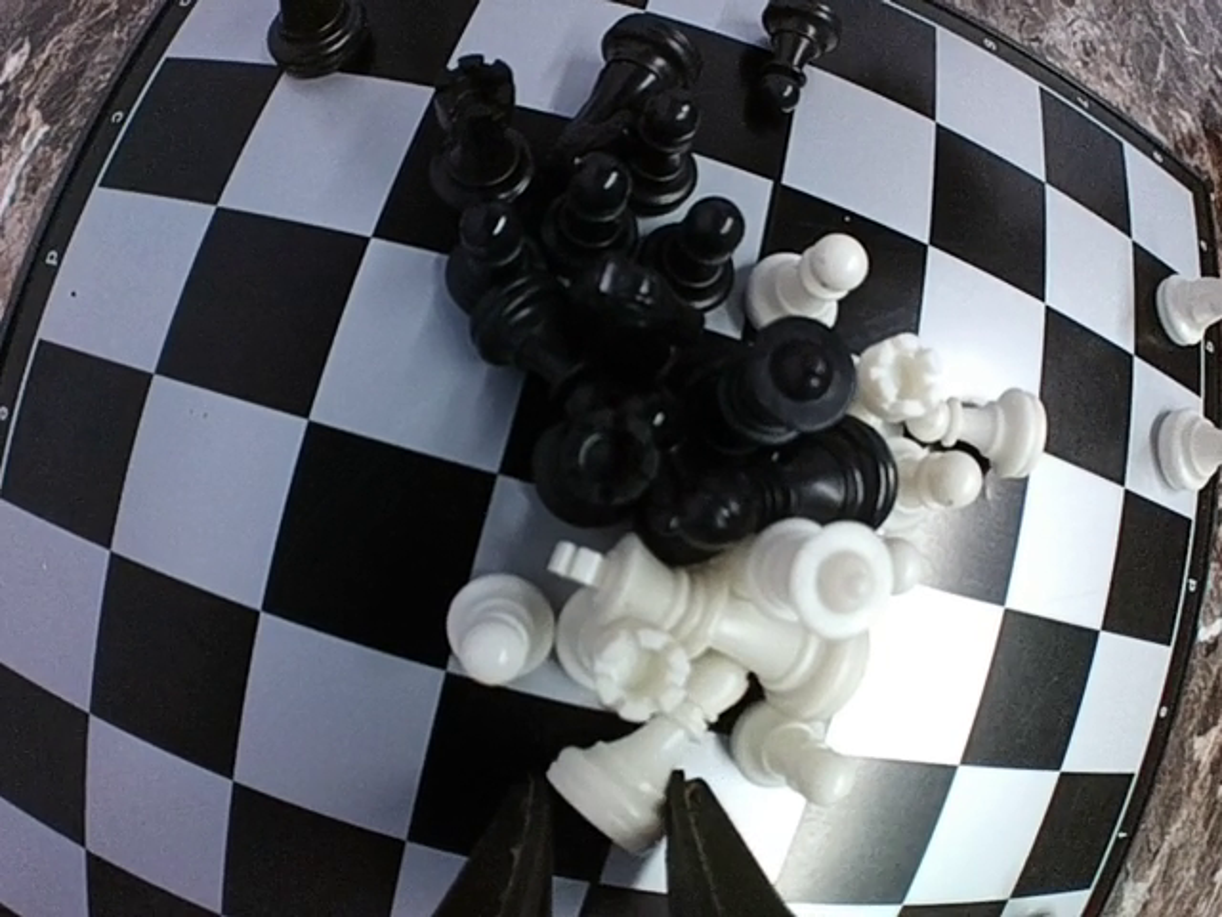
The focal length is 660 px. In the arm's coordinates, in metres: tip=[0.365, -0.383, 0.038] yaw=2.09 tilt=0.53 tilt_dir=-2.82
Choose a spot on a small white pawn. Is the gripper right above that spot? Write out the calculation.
Small white pawn: at (499, 621)
Spot straight below the gripper: (610, 808)
Offset right in the image: about -0.014 m
Offset up in the image: about 0.033 m
Image right, in the arm's axes = (cos(yaw), sin(yaw)) = (cos(2.09), sin(2.09)) = (-0.496, 0.868)
Image up, in the arm's axes = (-sin(yaw), cos(yaw)) = (-0.868, -0.496)
Move = offset right * image right + offset up * image up = -0.014 * (-0.496, 0.868) + 0.033 * (-0.868, -0.496) = (-0.022, -0.029) m
Goal = tip + move = (0.365, -0.383) + (-0.022, -0.029) = (0.343, -0.412) m
Distance to move = sqrt((-0.022)^2 + (-0.029)^2) = 0.036 m
Lined up (within 0.02 m)? 0.036 >= 0.02, so no
